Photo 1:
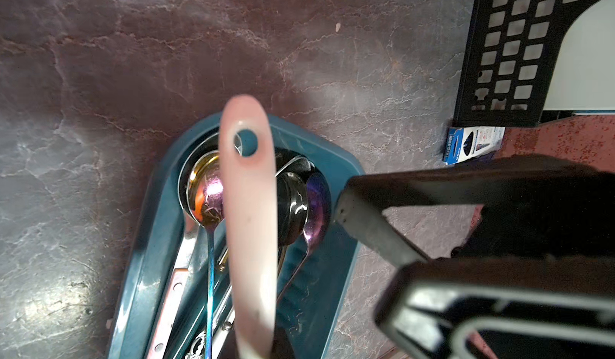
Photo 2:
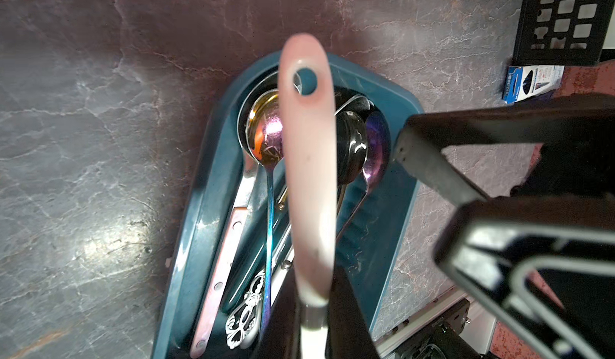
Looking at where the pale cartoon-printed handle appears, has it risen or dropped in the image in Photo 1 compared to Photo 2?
dropped
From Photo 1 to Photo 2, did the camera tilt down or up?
down
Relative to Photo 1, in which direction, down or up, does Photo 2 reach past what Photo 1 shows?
down
